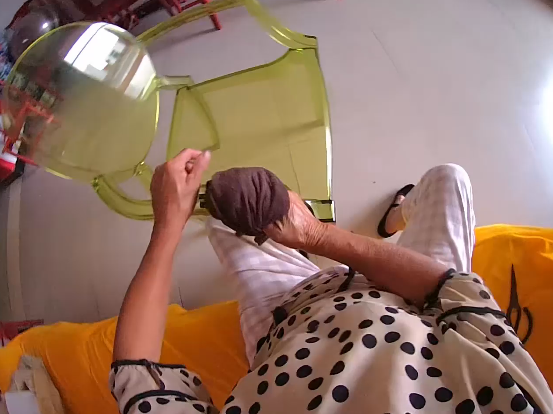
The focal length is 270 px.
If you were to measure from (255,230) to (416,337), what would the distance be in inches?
9.46

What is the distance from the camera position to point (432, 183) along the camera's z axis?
0.502 metres

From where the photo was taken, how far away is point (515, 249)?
39.2cm

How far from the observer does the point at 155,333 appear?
1.002 feet

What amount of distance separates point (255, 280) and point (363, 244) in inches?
9.88

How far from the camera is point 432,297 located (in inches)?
11.21

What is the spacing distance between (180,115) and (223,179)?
492mm

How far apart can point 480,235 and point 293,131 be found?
0.879 meters

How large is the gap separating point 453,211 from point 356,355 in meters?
0.394

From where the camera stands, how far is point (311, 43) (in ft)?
2.113

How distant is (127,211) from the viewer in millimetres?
431

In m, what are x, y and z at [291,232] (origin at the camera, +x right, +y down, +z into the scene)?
(0.020, 0.035, 0.363)

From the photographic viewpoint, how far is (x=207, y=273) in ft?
3.899

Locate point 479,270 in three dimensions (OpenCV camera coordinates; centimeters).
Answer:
(40.5, 11.9, 41.4)

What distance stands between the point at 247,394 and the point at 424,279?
256mm

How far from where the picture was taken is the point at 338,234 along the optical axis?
37.8cm

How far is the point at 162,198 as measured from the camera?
0.353 meters

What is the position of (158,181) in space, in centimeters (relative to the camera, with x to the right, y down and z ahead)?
(-17.0, -3.8, 36.2)
